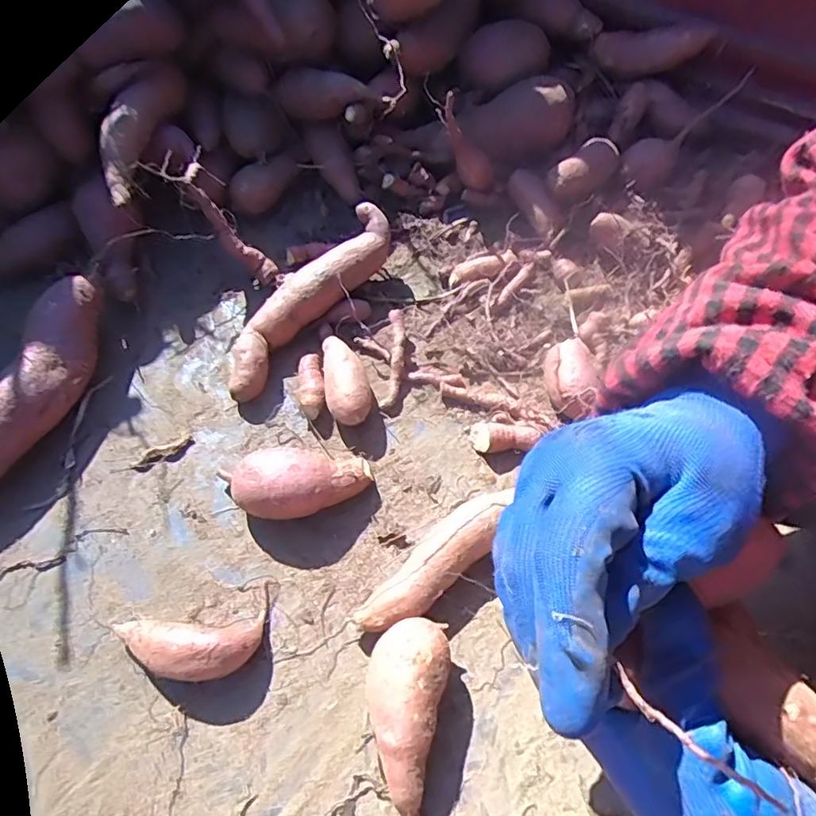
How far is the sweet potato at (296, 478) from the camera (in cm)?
39.9
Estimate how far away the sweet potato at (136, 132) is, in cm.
47.6
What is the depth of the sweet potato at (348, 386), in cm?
44.8
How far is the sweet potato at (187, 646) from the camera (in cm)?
34.8
